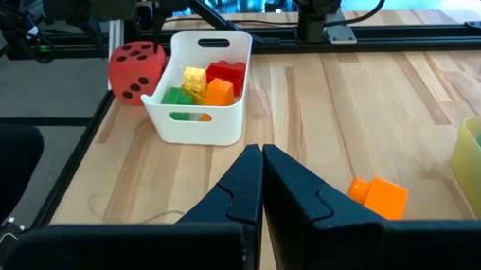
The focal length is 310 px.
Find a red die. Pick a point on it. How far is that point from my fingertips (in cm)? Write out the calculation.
Where the fingertips would meet: at (265, 161), depth ≈ 10.9 cm
Red die: at (136, 64), depth ≈ 46.5 cm
Ahead = object depth - fingertip depth = 46.5 - 10.9 = 35.6 cm
Right of the fingertips ≈ -16.0 cm
Down from the fingertips ≈ -8.5 cm
Total distance = √(ahead² + right² + down²) = √(35.6² + (-16.0)² + (-8.5)²) = 39.9 cm
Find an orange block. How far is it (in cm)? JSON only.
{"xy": [381, 195], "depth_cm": 33.5}
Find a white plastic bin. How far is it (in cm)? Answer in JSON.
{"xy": [221, 131], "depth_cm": 41.8}
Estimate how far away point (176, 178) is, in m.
0.404
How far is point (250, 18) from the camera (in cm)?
73.2
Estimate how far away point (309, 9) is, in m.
0.563
